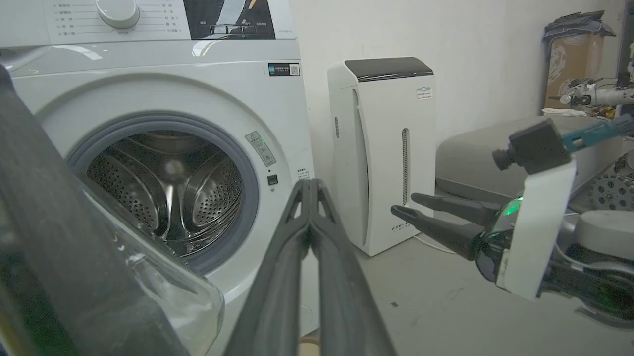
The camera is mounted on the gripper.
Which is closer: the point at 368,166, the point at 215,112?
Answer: the point at 215,112
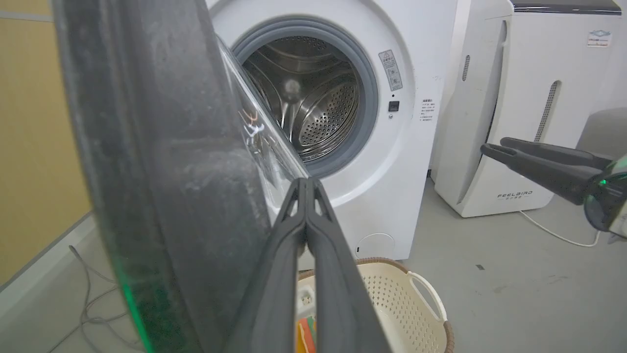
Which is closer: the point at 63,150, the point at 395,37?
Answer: the point at 395,37
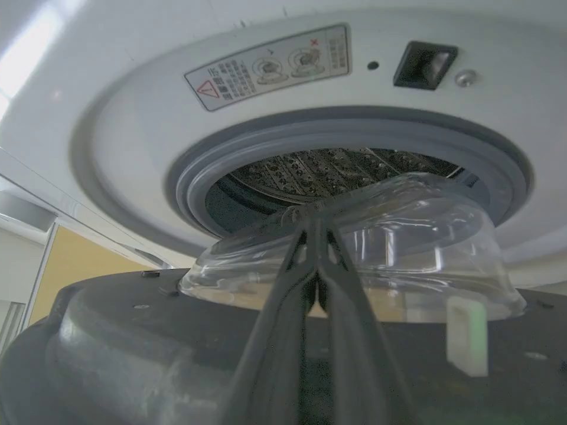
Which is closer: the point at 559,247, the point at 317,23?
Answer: the point at 317,23
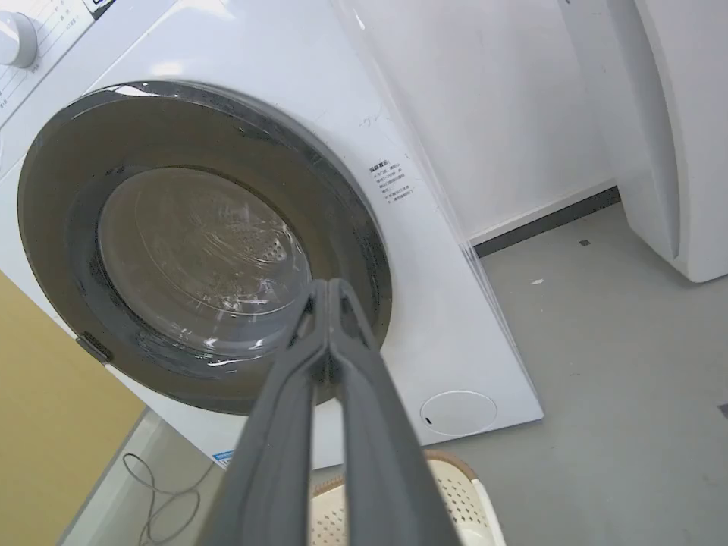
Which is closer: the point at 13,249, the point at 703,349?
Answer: the point at 13,249
